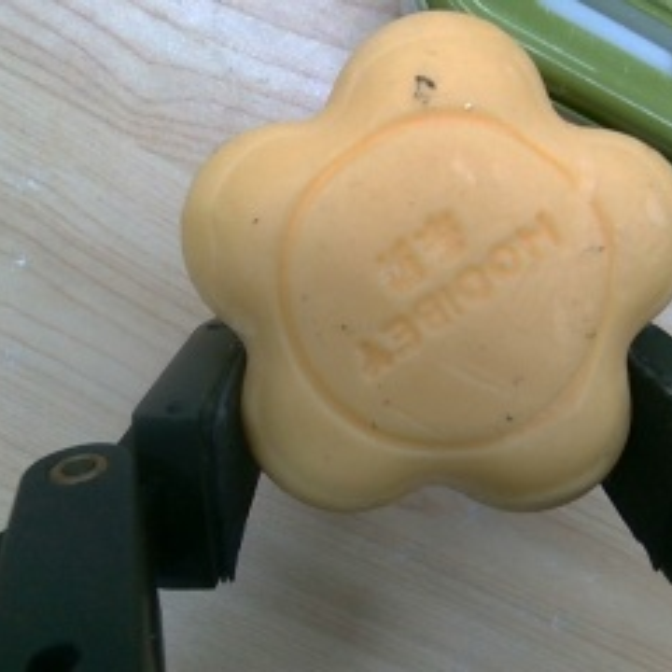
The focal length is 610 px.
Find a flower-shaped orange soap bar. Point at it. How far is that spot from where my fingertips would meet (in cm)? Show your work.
Where the fingertips would meet: pixel (436, 371), depth ~ 11.2 cm
Flower-shaped orange soap bar: pixel (441, 239), depth ~ 6.8 cm
Ahead = object depth - fingertip depth = 6.8 - 11.2 = -4.4 cm
Right of the fingertips ~ -0.3 cm
Down from the fingertips ~ -1.7 cm
Total distance = sqrt(ahead**2 + right**2 + down**2) = sqrt((-4.4)**2 + (-0.3)**2 + (-1.7)**2) = 4.7 cm
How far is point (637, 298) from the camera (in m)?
0.075
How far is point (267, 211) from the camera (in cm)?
7.1
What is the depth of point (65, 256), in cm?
14.6
